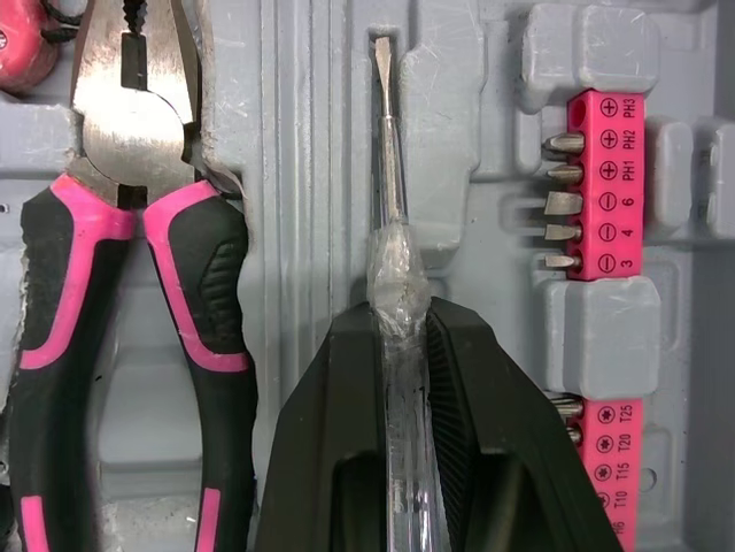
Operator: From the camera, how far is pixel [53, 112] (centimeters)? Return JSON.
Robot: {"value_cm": 10.2}
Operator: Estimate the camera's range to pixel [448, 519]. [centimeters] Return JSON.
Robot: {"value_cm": 7.4}
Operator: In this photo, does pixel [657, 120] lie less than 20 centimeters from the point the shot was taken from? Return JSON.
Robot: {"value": true}
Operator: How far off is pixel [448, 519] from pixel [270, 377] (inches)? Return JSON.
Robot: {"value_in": 2.0}
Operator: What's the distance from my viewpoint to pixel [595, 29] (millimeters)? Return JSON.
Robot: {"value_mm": 107}
